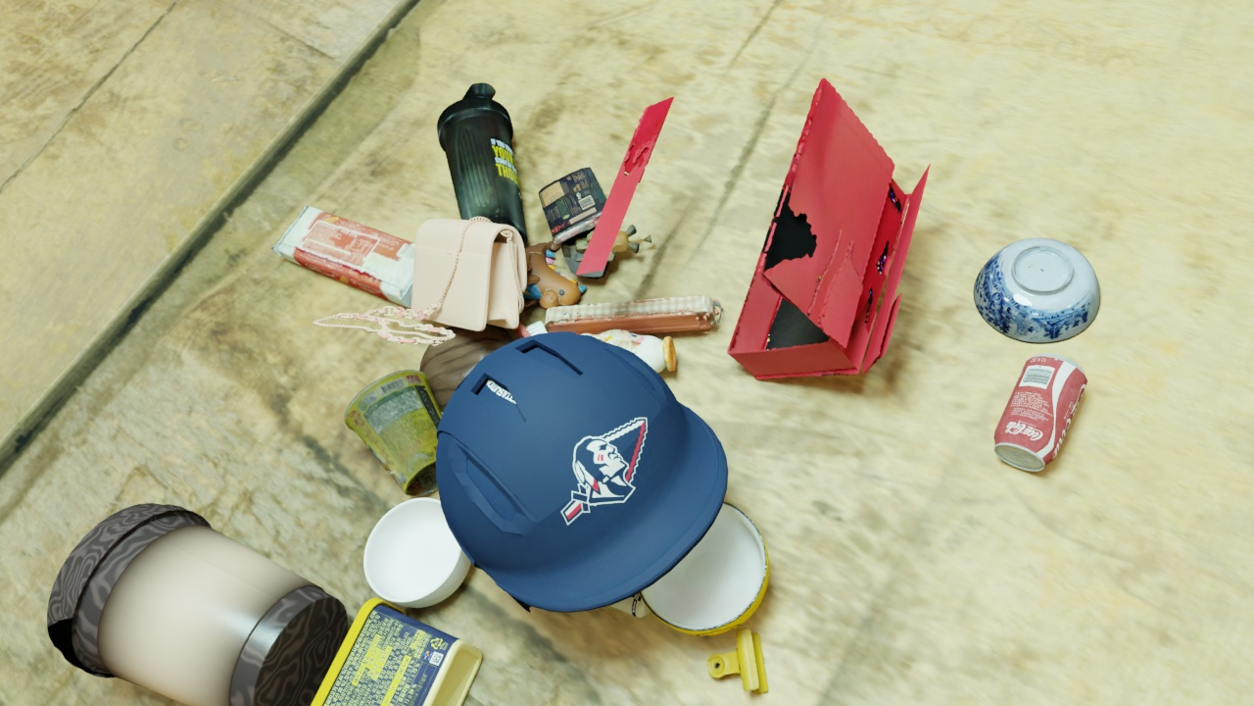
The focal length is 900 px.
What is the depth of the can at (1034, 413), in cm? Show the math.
Edges: (1063, 357), (1014, 467)
Real span parallel to the image plane ≈ 10.7 cm
Apparent span = √((1063 - 1014)² + (467 - 357)²) = 120 px
Distance from the camera = focal length · real span / apparent span = 900 · 10.7 / 120 = 80.2 cm
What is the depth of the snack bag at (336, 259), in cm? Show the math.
Edges: (273, 246), (411, 300)
Real span parallel to the image plane ≈ 18.5 cm
Apparent span = √((411 - 273)² + (300 - 246)²) = 148 px
Distance from the camera = focal length · real span / apparent span = 900 · 18.5 / 148 = 112.5 cm
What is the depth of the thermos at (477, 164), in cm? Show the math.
Edges: (476, 83), (526, 244)
Real span parallel to the image plane ≈ 20.7 cm
Apparent span = √((526 - 476)² + (244 - 83)²) = 169 px
Distance from the camera = focal length · real span / apparent span = 900 · 20.7 / 169 = 110.2 cm
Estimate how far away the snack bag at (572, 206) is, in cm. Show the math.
Edges: (545, 218), (602, 191)
Real span parallel to the image plane ≈ 7.3 cm
Apparent span = √((602 - 545)² + (218 - 191)²) = 63 px
Distance from the camera = focal length · real span / apparent span = 900 · 7.3 / 63 = 104.3 cm
